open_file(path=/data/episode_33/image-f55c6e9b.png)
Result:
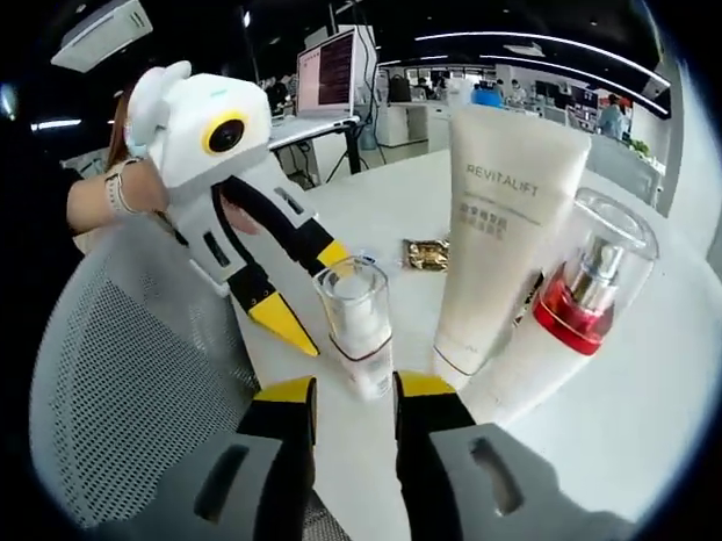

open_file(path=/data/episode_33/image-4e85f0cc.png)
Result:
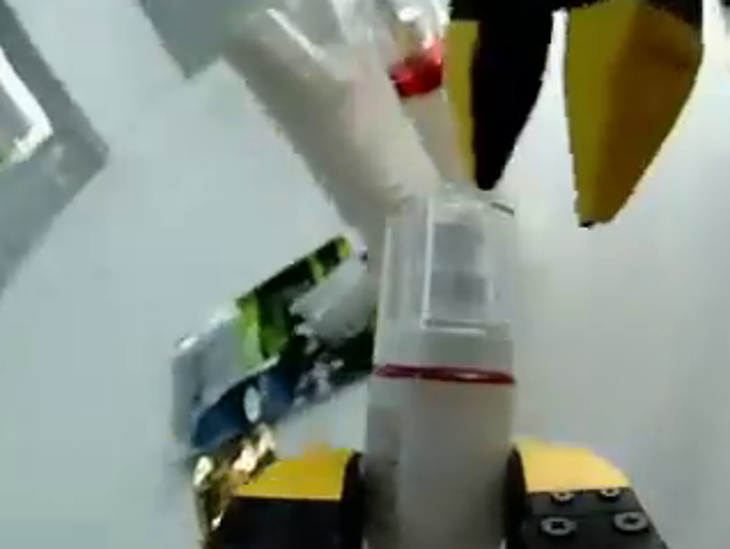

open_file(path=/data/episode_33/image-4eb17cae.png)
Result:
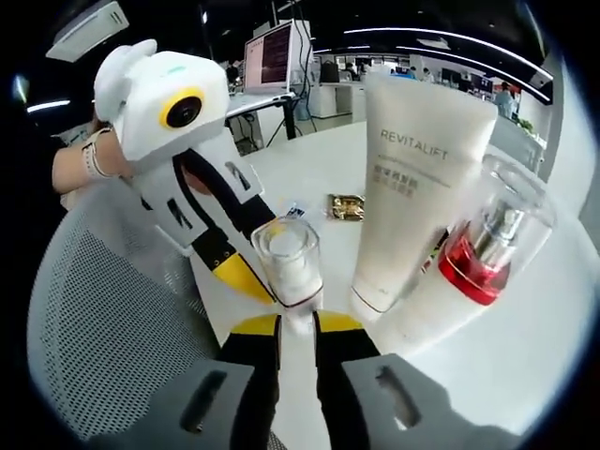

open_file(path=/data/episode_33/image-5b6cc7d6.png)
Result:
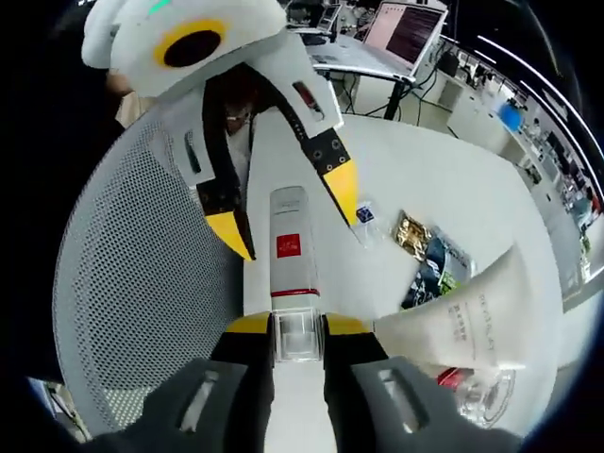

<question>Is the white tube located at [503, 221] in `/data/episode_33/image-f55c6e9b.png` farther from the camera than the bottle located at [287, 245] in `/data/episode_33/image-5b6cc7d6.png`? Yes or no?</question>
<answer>no</answer>
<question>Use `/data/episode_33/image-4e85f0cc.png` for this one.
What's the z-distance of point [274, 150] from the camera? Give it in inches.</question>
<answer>20.4</answer>
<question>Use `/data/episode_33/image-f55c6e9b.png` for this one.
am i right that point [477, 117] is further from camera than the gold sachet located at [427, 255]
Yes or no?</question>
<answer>no</answer>
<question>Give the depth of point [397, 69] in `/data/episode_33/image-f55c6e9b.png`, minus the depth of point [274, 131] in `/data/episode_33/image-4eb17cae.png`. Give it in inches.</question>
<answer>73.8</answer>
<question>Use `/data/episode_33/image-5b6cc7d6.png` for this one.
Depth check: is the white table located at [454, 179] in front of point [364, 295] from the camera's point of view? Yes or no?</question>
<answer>no</answer>
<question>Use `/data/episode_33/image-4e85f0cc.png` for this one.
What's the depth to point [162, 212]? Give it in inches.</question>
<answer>22.5</answer>
